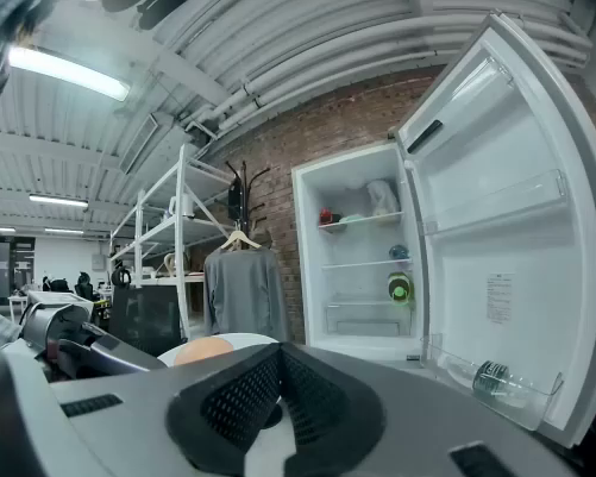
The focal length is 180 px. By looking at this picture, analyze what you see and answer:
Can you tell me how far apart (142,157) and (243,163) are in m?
1.958

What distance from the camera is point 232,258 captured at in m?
0.981

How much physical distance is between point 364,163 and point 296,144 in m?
0.961

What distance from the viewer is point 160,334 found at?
83.0cm

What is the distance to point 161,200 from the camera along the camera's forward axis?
156.5cm

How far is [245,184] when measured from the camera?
111.4 centimetres

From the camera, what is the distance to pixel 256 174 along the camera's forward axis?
168.3cm

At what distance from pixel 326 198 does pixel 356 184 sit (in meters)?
0.198

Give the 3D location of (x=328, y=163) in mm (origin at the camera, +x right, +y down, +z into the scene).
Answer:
(133, -319, 750)

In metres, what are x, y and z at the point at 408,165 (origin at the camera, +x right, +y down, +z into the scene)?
(0.332, -0.223, 0.493)

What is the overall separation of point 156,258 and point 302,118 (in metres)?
2.580

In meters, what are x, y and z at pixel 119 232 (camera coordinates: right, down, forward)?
(-2.928, -0.189, 2.193)

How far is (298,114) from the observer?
1557mm

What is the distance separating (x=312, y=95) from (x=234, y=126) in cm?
81.3

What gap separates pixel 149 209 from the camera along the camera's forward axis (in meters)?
1.649

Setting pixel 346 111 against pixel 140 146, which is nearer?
pixel 346 111

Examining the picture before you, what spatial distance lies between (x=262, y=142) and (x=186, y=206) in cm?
99.3

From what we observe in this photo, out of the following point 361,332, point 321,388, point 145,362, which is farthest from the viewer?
point 361,332

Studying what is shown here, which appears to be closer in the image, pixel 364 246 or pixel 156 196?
pixel 364 246

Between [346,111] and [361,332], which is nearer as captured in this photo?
[361,332]

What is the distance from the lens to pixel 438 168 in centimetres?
41.3

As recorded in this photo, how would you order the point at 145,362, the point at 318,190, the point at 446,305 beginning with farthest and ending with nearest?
the point at 318,190 → the point at 446,305 → the point at 145,362

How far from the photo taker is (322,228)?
93.4cm
